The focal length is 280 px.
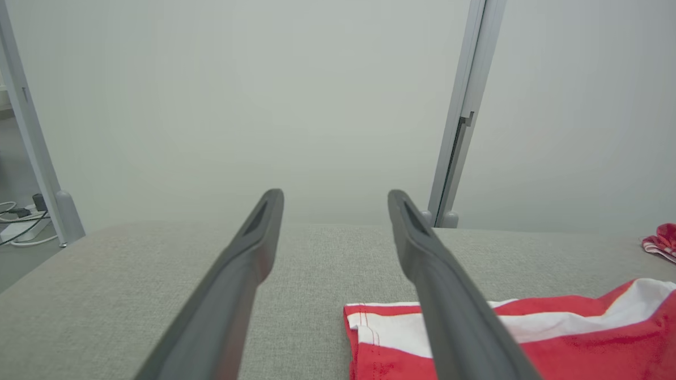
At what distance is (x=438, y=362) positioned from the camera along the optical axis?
0.07 m

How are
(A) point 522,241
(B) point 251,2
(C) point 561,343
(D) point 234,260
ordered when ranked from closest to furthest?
(D) point 234,260
(C) point 561,343
(A) point 522,241
(B) point 251,2

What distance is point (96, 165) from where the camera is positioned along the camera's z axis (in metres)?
0.71

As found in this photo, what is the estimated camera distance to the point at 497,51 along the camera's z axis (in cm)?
55.8

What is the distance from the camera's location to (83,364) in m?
0.22

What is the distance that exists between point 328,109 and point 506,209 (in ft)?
1.75

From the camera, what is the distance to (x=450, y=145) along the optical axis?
0.66 m

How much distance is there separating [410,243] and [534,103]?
0.70 metres

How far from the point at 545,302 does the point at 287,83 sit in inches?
22.62

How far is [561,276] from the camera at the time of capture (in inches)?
12.99

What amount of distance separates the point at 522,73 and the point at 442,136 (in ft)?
0.69

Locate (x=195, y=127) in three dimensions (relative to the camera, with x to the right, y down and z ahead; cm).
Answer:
(-33.6, -14.7, 65.3)

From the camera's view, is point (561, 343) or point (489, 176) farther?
point (489, 176)

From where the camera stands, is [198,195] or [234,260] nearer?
[234,260]

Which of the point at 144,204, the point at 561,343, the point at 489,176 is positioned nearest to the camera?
the point at 561,343

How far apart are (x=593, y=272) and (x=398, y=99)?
0.45 metres

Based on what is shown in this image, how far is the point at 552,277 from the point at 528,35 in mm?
494

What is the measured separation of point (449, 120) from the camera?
62.7cm

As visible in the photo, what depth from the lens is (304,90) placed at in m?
0.61

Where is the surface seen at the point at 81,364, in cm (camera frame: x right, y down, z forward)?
(-20.5, 14.0, 21.9)

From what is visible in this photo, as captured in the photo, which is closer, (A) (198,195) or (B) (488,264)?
(B) (488,264)

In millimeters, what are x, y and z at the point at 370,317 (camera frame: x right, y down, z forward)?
(29, 113, 249)

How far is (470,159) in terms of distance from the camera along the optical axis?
667 millimetres
